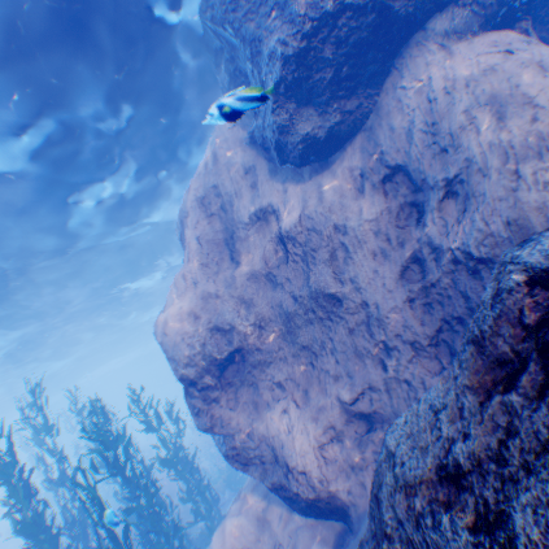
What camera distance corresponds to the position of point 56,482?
43.4 feet

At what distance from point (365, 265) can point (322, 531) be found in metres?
4.54

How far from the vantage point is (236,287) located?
8.57 metres

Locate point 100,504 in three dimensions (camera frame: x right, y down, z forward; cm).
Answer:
(-369, 490, 906)

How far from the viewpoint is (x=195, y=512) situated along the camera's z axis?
12.7m

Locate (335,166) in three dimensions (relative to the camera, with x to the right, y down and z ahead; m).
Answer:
(1.19, -2.07, 7.94)

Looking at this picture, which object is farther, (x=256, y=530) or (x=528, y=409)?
(x=256, y=530)

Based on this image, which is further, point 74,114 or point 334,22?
point 74,114

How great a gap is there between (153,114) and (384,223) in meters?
8.18

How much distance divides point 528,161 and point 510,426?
157 inches

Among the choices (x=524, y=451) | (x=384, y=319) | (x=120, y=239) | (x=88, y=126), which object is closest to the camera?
(x=524, y=451)

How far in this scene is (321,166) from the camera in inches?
324

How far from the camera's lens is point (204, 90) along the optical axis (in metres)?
12.2

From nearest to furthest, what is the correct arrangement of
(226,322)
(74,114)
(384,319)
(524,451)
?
(524,451) < (384,319) < (226,322) < (74,114)

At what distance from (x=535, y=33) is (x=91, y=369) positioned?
57511 mm

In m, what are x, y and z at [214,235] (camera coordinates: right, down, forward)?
(-1.31, -0.87, 9.30)

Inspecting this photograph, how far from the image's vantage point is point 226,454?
7994 mm

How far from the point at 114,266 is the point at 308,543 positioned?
18503 millimetres

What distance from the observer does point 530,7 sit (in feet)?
21.4

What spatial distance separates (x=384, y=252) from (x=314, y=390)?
111 inches

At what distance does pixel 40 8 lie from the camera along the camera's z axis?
7434 millimetres

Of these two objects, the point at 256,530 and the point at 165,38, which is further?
the point at 165,38

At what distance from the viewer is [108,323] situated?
34619mm
